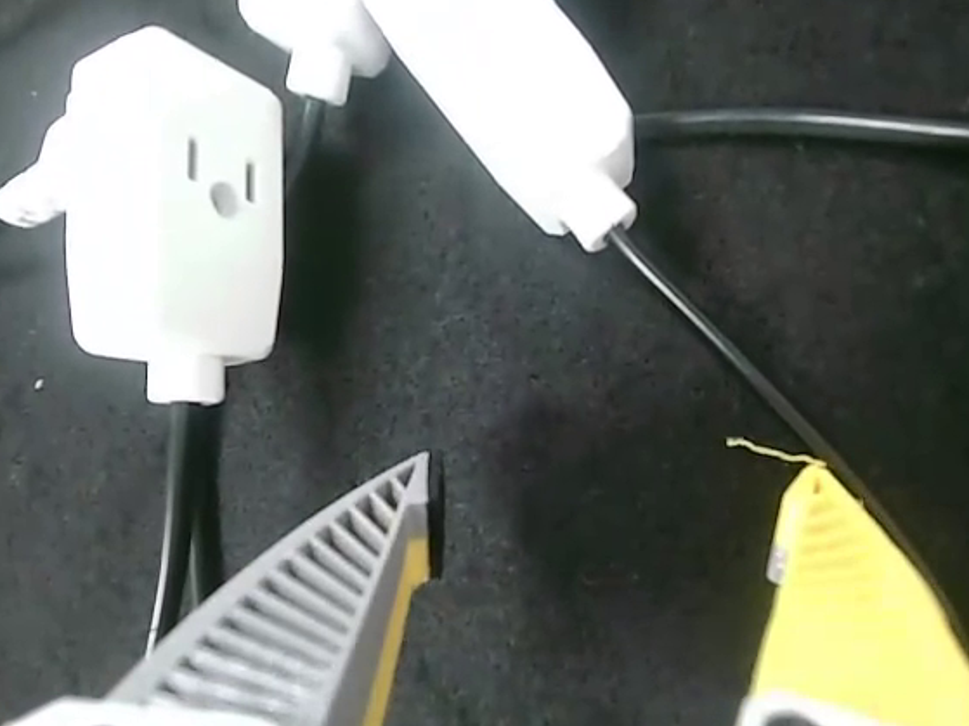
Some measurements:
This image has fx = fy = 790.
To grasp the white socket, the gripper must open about 49 mm.
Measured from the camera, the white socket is 119 mm away.
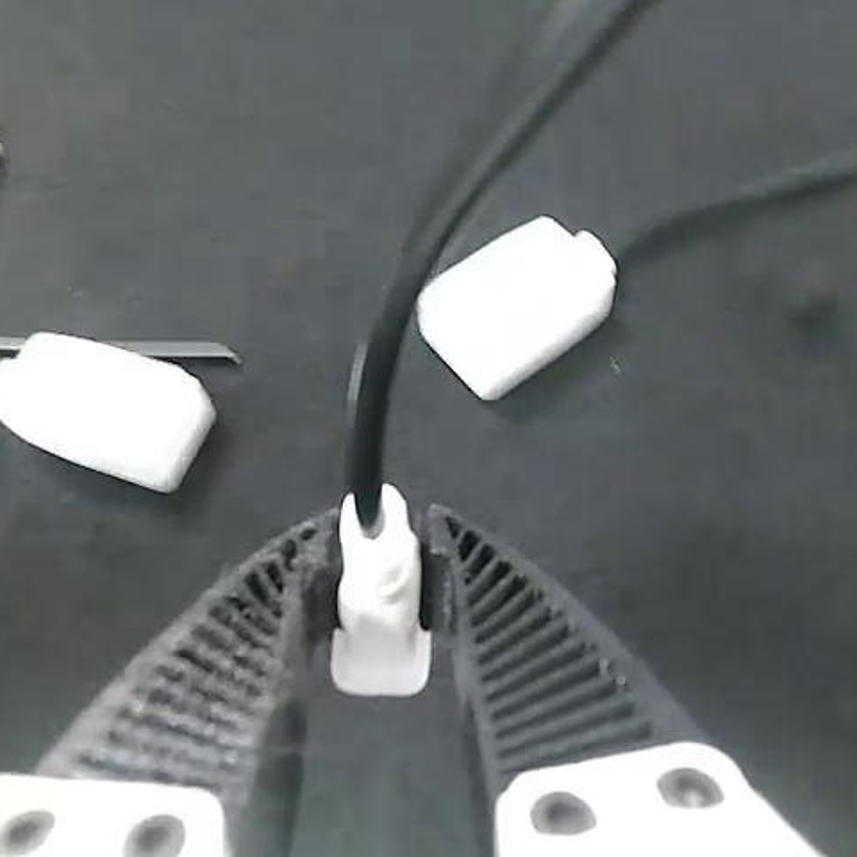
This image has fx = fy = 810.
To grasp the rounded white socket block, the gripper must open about 37 mm.
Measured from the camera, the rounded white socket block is 221 mm away.
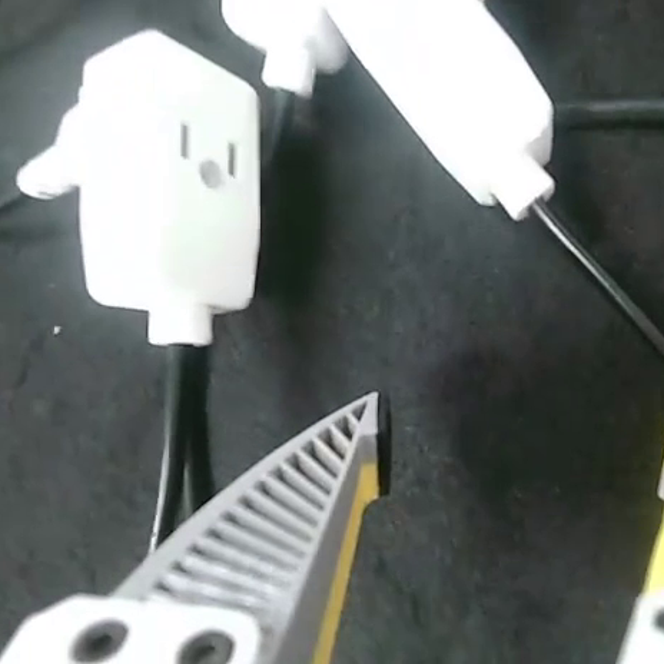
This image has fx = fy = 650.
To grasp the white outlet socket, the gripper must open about 51 mm.
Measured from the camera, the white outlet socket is 118 mm away.
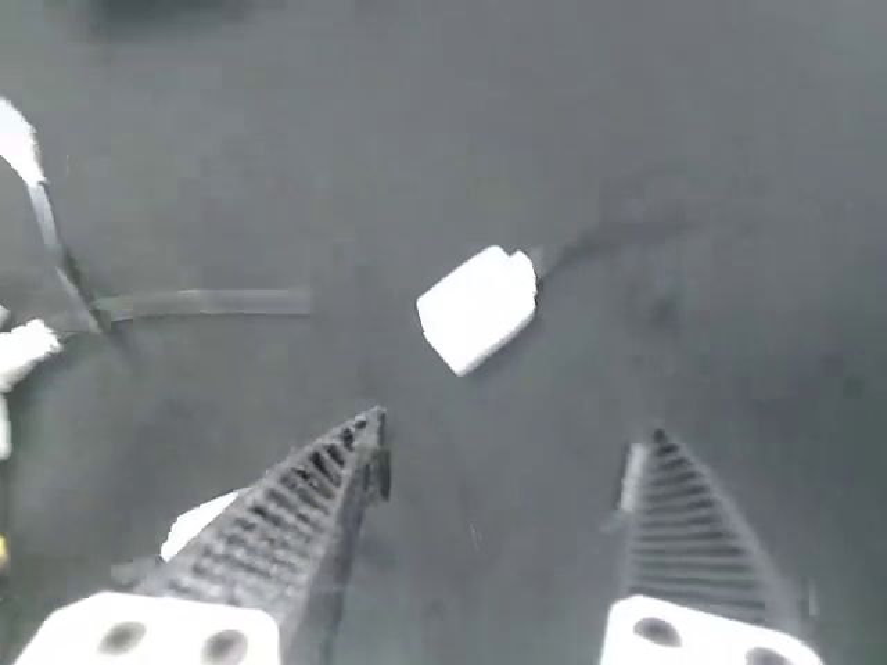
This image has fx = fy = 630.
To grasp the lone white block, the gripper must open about 42 mm.
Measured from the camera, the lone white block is 290 mm away.
